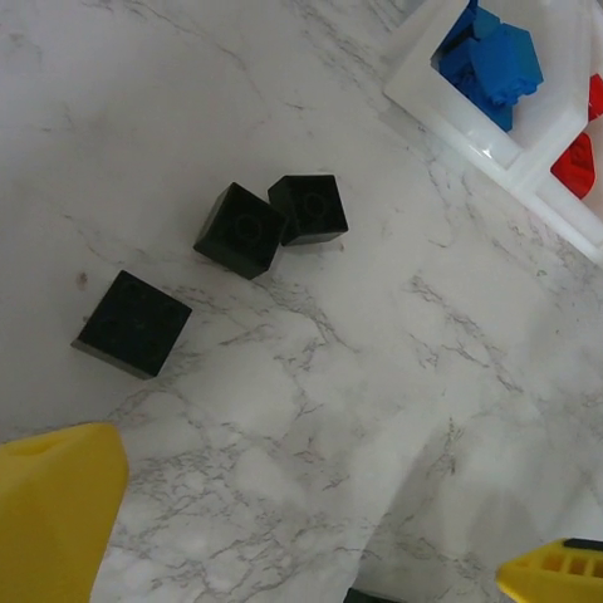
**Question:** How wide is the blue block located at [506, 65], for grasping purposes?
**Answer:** 41 mm.

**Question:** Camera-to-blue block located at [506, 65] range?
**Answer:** 330 mm.

